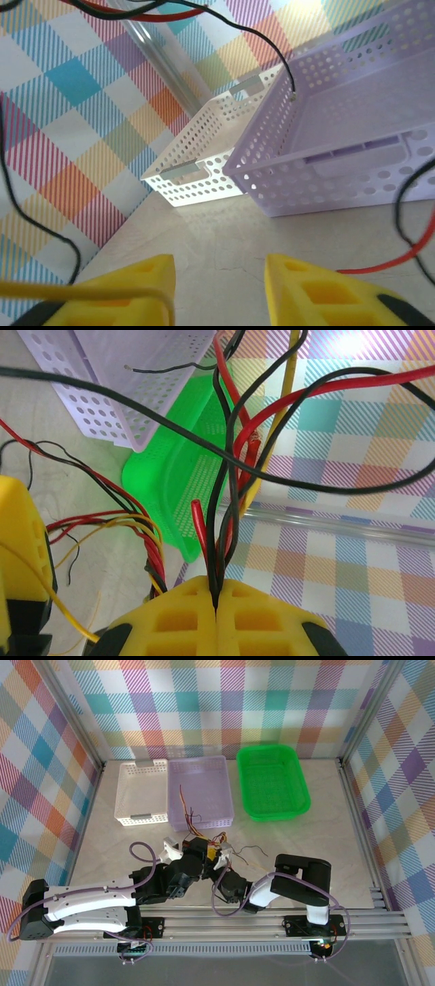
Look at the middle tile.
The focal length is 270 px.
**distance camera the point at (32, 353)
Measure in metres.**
0.249 m

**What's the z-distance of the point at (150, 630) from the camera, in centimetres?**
6.1 cm

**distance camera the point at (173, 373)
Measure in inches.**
16.0 in

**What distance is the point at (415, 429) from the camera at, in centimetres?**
59.5 cm

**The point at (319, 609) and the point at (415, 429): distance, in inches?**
19.9 in

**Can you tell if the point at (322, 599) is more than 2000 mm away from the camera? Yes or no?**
no

